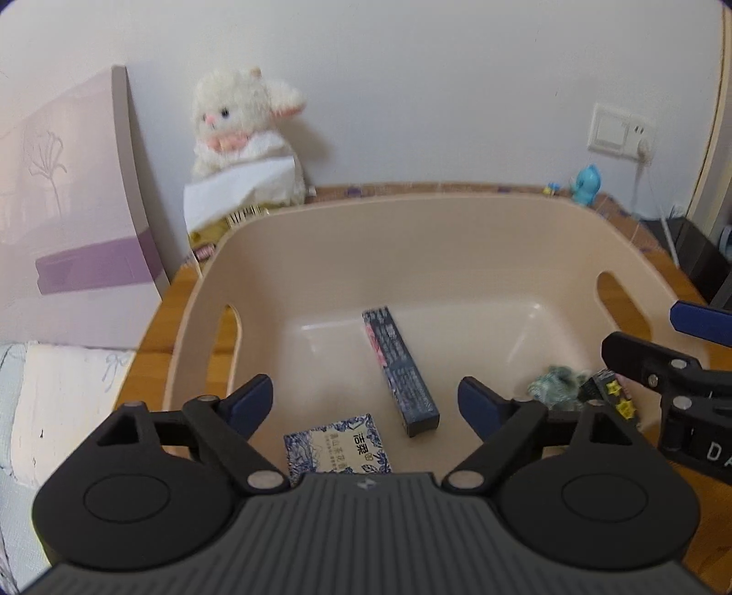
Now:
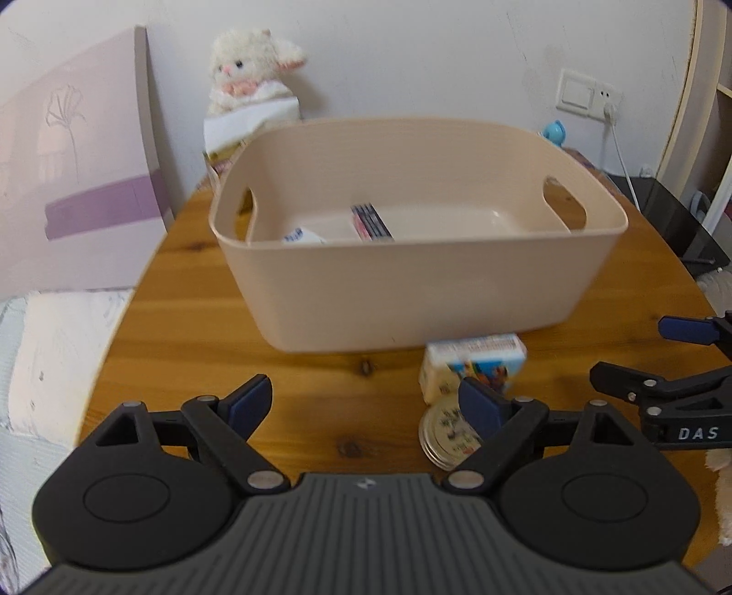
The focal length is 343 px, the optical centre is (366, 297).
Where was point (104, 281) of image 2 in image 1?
[101, 341]
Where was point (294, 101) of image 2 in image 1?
[289, 161]
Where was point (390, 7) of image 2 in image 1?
[402, 36]
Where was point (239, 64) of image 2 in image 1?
[225, 113]
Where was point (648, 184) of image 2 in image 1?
[678, 223]
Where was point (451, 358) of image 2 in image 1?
hidden
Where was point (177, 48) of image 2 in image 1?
[160, 90]
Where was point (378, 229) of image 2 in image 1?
[395, 348]
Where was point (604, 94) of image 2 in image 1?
[639, 130]
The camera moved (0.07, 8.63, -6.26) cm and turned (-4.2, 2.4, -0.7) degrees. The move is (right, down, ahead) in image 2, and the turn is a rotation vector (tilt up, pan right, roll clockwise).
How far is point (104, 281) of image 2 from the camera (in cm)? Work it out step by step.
Same point in image 1: (101, 341)
Lens distortion: too large to triangulate
Depth ≈ 63.5 cm
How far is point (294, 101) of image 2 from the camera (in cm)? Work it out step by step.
Same point in image 1: (289, 161)
Lens distortion: too large to triangulate
Depth ≈ 38.6 cm
